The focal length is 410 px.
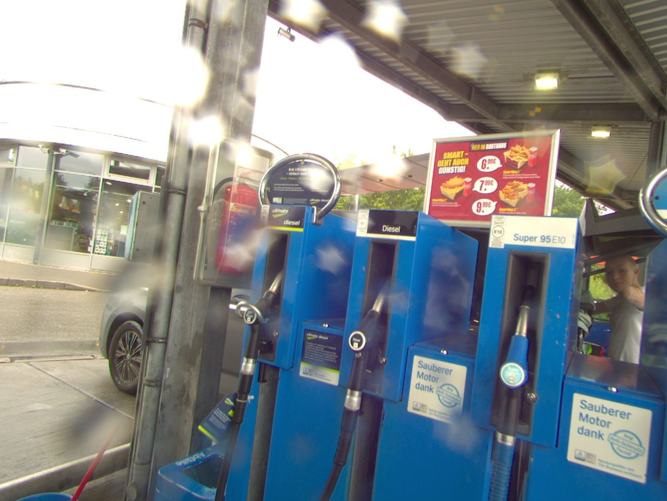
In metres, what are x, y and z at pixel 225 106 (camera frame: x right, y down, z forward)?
(-0.52, -0.67, 2.03)

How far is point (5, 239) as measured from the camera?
545 inches

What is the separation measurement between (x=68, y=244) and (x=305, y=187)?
15.3 metres

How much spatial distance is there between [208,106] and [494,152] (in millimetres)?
1390

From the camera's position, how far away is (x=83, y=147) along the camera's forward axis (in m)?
13.4

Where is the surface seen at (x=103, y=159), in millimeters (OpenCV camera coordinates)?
(-7235, -2755, 13585)

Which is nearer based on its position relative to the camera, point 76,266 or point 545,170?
point 545,170

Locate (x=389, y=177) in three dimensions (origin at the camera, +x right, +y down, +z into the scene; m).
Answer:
(1.92, -2.41, 14.05)

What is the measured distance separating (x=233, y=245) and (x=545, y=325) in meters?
1.64

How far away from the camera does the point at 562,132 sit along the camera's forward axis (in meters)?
1.26

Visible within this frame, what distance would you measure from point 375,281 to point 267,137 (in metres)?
0.82

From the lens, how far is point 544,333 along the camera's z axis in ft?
6.88

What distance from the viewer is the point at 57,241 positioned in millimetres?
14130

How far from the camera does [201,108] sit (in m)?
2.05

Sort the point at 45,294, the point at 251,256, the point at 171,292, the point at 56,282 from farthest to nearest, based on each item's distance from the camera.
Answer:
the point at 56,282 > the point at 45,294 > the point at 171,292 > the point at 251,256

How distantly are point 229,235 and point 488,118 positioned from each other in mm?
1097

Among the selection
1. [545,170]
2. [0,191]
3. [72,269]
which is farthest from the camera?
[0,191]

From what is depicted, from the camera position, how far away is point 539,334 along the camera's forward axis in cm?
213

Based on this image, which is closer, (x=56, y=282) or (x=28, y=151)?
(x=56, y=282)

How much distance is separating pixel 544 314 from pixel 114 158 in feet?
47.5

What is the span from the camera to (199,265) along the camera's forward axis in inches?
78.0

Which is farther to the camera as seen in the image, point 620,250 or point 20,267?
point 20,267

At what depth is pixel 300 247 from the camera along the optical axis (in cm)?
149
